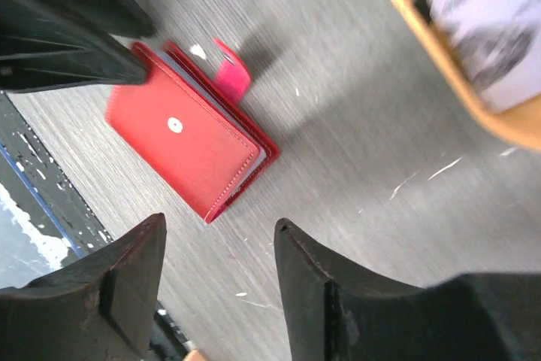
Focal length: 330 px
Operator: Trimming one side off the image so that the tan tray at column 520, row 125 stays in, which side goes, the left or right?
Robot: Left
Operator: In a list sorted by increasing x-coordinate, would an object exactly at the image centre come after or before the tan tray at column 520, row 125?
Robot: Before
